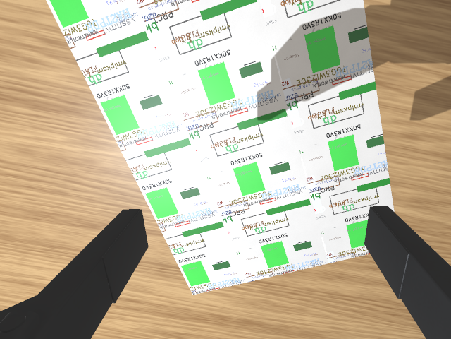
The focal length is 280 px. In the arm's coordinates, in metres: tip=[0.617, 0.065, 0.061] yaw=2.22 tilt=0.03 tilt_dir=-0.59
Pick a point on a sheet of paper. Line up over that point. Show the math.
Sheet of paper: pixel (240, 126)
Spot straight below the gripper: (259, 147)
Gap right in the picture ≈ -0.015 m
Gap up in the picture ≈ 0.017 m
Picture right, in the arm's axes = (cos(yaw), sin(yaw)) = (cos(2.22), sin(2.22)) = (-0.605, 0.797)
Picture up, in the arm's axes = (-sin(yaw), cos(yaw)) = (-0.797, -0.605)
Move = gap right × picture right + gap up × picture up = -0.015 × (-0.605, 0.797) + 0.017 × (-0.797, -0.605) = (-0.004, -0.022) m
Target = tip + move = (0.617, 0.065) + (-0.004, -0.022) = (0.613, 0.043) m
Length of the move = √((-0.004)² + (-0.022)²) = 0.022 m
Lined up already (within 0.02 m)? 0.022 ≥ 0.02, so no
